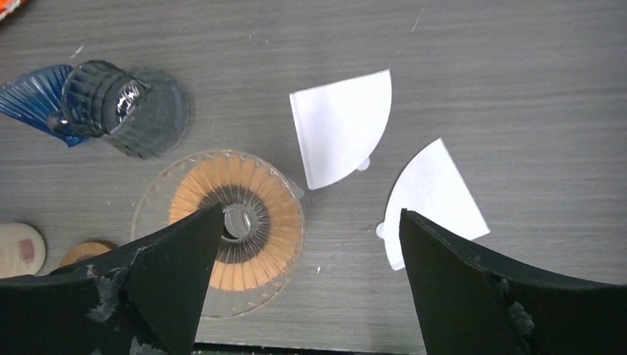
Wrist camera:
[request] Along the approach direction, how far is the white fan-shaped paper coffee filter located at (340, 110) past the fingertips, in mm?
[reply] 219 millimeters
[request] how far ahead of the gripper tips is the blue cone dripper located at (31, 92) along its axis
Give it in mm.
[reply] 214 millimeters
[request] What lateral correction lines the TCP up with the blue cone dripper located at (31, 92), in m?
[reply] left: 0.313 meters
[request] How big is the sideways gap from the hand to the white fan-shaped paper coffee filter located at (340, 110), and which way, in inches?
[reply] right: 1.3 inches
